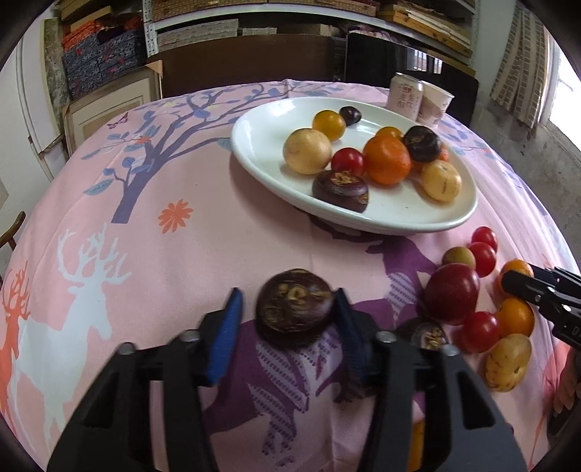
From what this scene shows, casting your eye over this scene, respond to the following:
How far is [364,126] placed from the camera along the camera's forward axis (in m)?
0.27

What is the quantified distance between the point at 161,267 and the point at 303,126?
0.740ft

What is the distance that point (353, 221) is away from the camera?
0.12 meters

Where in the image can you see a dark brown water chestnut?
[294,312]

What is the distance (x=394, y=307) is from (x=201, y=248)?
13.4 cm

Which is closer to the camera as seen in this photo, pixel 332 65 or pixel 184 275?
pixel 184 275

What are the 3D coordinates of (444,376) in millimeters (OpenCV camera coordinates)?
(54, 47, 51)

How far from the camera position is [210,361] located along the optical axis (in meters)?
0.07

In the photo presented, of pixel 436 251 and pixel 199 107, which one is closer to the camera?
pixel 436 251

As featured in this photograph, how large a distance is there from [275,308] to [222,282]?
0.04 metres

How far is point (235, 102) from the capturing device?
0.33 metres

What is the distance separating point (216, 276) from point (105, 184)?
20.4 cm

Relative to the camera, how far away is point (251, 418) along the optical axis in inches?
3.33

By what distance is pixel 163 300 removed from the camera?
0.12 m

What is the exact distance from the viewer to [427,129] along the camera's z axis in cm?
16.2

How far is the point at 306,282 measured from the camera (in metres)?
0.11

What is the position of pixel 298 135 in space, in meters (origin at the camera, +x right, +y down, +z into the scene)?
(0.009, -0.082, 0.163)

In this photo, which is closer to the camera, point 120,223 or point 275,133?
point 120,223
